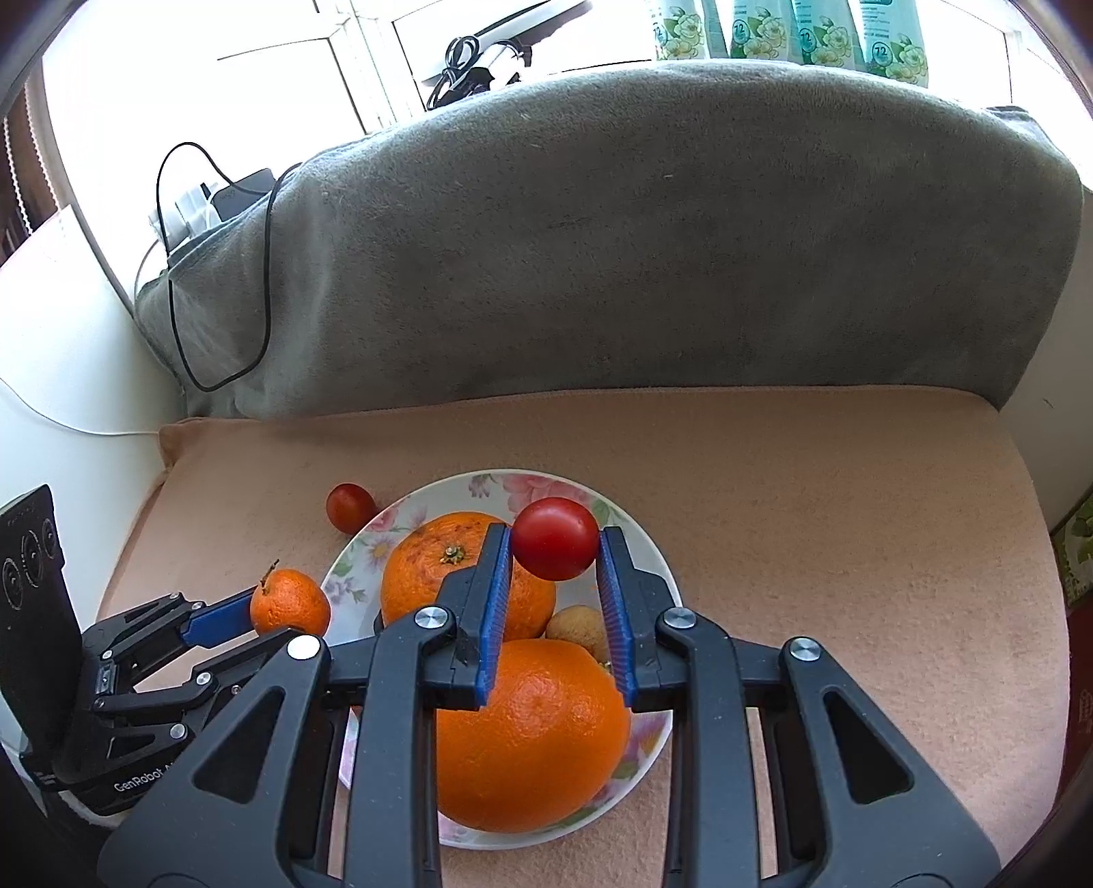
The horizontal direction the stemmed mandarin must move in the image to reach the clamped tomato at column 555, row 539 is right.
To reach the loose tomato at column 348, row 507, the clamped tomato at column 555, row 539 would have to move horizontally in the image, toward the left.
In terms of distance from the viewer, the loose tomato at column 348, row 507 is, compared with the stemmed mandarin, farther.
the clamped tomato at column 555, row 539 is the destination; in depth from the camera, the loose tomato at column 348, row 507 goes closer
